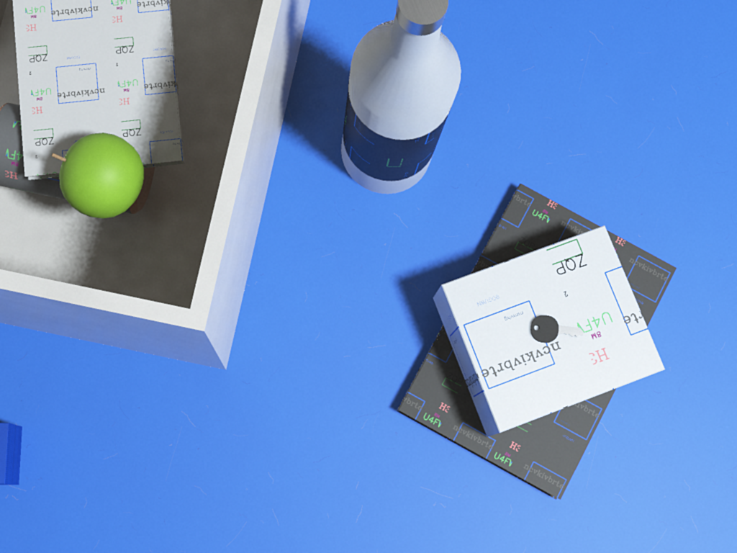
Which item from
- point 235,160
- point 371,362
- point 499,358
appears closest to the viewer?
point 235,160

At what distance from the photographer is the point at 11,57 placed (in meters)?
0.981

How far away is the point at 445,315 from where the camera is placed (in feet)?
3.019

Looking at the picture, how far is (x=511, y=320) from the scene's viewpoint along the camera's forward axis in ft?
2.916

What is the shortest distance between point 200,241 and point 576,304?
12.11 inches

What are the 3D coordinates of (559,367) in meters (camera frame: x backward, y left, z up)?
(-0.884, -0.144, -0.069)

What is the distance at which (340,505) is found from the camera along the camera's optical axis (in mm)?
930

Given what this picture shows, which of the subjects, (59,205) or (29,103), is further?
(59,205)

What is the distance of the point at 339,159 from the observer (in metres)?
0.984

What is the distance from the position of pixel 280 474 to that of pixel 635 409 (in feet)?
0.963

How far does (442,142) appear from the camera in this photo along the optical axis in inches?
39.05

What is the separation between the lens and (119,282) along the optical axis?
95.1cm

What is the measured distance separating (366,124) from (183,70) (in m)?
0.230

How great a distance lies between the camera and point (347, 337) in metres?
0.956

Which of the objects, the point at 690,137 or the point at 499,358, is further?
the point at 690,137

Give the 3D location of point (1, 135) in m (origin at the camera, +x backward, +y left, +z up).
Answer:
(-0.900, 0.282, 0.109)

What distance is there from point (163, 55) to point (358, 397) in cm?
31.1
